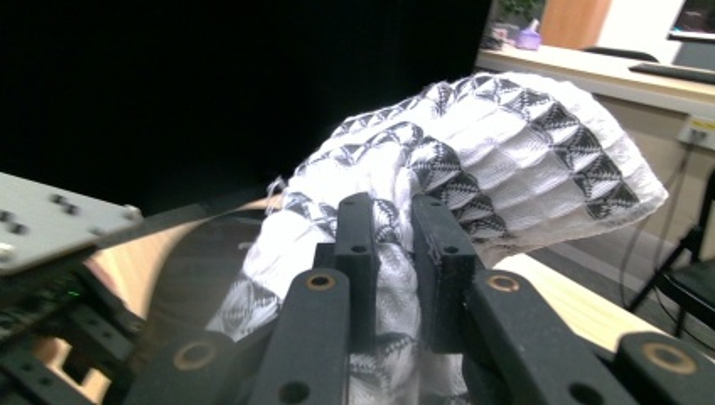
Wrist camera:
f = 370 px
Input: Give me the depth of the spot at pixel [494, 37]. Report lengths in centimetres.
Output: 176.5
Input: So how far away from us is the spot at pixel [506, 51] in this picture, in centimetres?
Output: 162.1
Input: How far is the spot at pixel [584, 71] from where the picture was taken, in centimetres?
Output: 133.5
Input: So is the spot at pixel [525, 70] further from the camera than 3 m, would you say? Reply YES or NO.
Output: NO
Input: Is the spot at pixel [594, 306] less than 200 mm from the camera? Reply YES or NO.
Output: NO
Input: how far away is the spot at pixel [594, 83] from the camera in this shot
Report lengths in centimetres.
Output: 130.3
